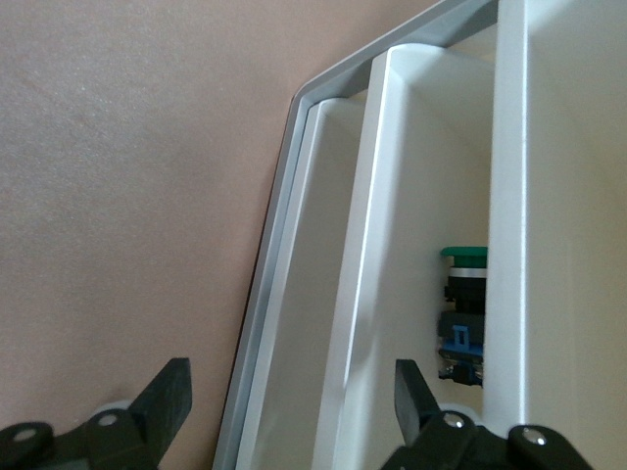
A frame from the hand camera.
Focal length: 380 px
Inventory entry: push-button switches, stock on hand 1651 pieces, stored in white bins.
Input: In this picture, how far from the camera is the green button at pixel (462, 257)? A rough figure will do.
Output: ~22 cm
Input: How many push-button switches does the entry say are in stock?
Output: The entry lists 1651 pieces in stock.
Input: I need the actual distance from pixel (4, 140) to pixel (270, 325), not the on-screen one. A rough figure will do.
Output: ~15 cm
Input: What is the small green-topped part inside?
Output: It is inside one of the white compartments.
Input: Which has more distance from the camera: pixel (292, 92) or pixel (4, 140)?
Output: pixel (292, 92)
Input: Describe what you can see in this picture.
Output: A set of white, open compartments with a grey edge sits against a plain pinkish-tan surface. One compartment holds a small part with a green top, a black body and a blue section. Two black gripper fingers show along the bottom of the picture.
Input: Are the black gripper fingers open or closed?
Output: The gripper fingers are open, with a gap between them.
